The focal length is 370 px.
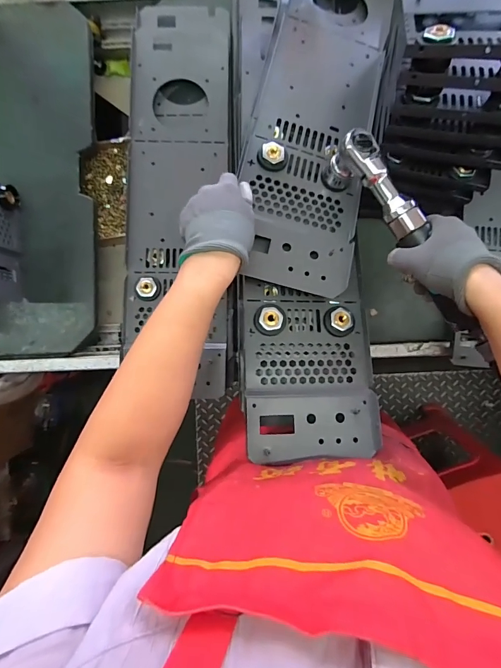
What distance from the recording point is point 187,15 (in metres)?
0.59

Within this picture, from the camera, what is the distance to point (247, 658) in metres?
0.20

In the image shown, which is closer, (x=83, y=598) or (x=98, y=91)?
(x=83, y=598)

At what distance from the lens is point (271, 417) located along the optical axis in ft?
1.39

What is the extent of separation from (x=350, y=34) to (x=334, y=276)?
0.39m

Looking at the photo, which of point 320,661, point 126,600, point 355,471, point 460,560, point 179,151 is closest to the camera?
point 320,661

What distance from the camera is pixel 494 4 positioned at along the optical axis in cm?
40.0

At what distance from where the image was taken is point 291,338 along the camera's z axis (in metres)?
0.45

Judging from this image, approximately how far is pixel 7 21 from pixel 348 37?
0.58 m

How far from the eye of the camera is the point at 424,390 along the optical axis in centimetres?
133.6

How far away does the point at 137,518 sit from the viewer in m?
0.31

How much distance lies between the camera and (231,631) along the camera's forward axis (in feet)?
0.69

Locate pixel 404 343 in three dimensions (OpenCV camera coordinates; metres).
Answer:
(0.253, 0.014, 0.608)

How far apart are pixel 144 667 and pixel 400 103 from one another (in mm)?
519

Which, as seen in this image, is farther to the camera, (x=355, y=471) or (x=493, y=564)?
(x=355, y=471)

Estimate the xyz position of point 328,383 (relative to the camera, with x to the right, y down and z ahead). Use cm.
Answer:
(9.4, 5.8, 44.6)

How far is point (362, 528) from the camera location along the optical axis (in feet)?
0.85

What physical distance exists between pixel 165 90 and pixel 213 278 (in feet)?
1.42

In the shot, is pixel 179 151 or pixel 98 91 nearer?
pixel 179 151

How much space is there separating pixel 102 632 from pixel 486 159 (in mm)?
566

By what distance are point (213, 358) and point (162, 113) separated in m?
0.40

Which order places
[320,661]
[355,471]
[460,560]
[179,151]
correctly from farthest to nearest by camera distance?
[179,151], [355,471], [460,560], [320,661]

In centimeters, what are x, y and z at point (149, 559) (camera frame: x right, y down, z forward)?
(-6.4, 14.4, 25.2)
